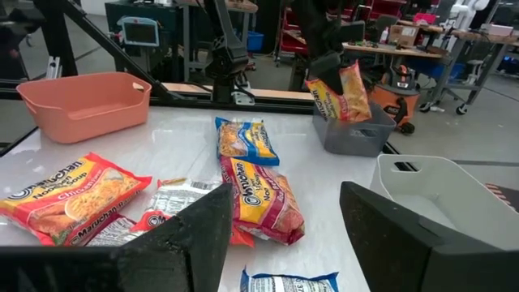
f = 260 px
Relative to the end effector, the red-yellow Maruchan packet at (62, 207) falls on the left.
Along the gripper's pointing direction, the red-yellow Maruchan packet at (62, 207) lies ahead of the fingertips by 17 cm.
